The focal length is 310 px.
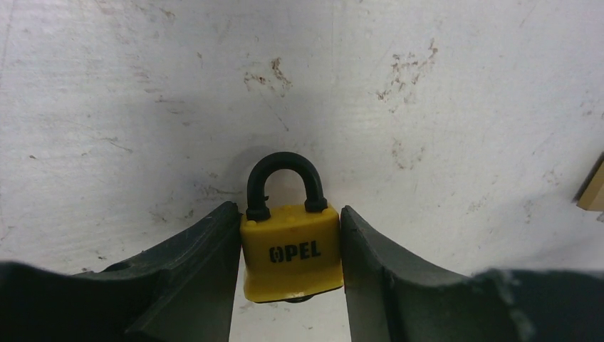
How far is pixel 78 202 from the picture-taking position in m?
0.126

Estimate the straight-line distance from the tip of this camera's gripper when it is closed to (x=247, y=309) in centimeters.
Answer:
8.3

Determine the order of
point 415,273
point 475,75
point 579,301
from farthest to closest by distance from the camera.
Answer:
point 475,75, point 415,273, point 579,301

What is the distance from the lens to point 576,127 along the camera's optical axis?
223 millimetres

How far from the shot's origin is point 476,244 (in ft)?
0.816

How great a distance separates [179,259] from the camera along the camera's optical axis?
8.0 cm

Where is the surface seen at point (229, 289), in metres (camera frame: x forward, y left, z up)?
(0.116, 0.027, -0.043)

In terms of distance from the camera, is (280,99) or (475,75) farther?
(475,75)

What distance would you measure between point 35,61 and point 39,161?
3.7cm

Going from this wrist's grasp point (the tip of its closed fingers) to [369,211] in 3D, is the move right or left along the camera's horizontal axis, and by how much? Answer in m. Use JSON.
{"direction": "right", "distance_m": 0.047}

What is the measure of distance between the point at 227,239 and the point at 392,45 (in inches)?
4.42

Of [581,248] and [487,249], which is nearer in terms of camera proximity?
[487,249]

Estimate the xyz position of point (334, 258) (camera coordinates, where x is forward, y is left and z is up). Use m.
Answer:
(0.134, -0.015, -0.036)

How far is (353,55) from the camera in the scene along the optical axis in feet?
0.452

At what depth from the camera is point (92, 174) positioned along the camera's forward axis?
123mm

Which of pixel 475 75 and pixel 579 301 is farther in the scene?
pixel 475 75

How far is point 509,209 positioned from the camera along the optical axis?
24.2cm

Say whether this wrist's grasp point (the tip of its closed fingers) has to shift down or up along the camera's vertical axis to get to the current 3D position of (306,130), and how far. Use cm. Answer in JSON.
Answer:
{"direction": "up", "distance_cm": 3.8}

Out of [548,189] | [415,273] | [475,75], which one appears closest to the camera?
[415,273]

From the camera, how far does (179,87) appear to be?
119 millimetres

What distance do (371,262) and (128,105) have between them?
103 mm

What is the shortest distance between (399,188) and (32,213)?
180 millimetres

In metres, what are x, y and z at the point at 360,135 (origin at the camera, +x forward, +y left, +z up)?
(0.160, -0.031, 0.020)

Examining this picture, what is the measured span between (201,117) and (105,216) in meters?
0.060

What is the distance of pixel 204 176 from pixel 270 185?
3.2 centimetres

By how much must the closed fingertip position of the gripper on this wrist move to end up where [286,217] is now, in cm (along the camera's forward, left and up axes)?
(-1.6, 0.1, -0.2)

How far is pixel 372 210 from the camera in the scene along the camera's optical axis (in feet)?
0.618
